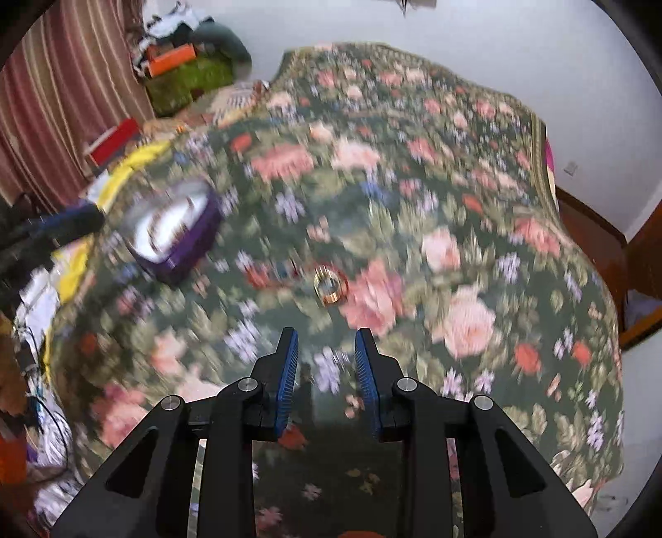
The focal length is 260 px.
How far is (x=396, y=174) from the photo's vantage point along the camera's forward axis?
23.1cm

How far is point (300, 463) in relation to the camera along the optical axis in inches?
4.69

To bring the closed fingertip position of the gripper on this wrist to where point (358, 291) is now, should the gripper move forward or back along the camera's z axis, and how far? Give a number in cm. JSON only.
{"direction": "forward", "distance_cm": 5.9}

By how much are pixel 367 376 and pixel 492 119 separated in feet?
2.233

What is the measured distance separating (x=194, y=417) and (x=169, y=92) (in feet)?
5.856

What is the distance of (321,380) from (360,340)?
59mm

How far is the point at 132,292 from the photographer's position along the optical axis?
0.181 metres

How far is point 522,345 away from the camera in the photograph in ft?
0.378

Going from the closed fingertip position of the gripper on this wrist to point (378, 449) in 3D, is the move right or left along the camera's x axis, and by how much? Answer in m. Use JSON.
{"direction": "right", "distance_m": 0.028}

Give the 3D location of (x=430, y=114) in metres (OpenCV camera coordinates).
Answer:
(0.235, -0.347, 0.441)

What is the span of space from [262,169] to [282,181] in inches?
1.28

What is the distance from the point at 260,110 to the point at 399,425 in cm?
57.2

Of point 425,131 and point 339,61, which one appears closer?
point 425,131

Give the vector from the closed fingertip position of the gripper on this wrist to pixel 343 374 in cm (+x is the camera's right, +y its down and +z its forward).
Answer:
(1.2, 2.8, 2.7)

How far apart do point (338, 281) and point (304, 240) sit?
43mm

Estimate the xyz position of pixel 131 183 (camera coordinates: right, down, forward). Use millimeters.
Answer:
(-273, -129, 273)

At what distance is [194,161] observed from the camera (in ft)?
0.920

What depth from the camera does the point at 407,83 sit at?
1.612 ft

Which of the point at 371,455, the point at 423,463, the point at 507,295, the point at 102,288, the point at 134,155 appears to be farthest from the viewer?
the point at 134,155

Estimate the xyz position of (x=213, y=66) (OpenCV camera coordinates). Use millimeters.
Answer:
(-685, -1302, 1098)

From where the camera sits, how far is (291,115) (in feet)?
1.464

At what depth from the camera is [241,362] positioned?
15.8 centimetres

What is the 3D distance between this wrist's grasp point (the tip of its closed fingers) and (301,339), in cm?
4.5

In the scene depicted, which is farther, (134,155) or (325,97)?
(325,97)

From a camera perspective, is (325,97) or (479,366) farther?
(325,97)

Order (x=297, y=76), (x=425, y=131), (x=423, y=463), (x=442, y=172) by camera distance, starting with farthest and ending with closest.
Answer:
(x=297, y=76) > (x=425, y=131) > (x=442, y=172) > (x=423, y=463)

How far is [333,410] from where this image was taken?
14.0 centimetres
